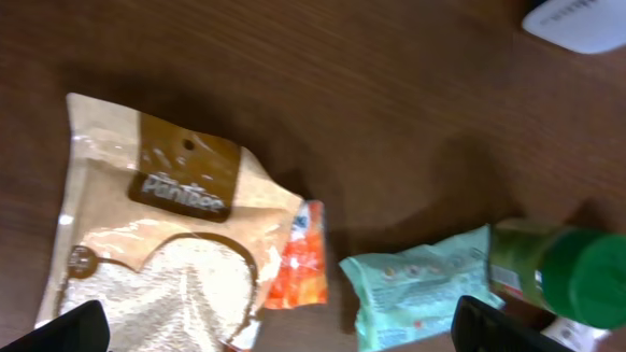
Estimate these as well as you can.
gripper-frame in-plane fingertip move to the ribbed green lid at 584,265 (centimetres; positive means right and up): [+20.2, -7.2]
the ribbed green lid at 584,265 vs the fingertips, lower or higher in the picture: higher
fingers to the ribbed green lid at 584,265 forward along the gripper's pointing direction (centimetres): 11.6
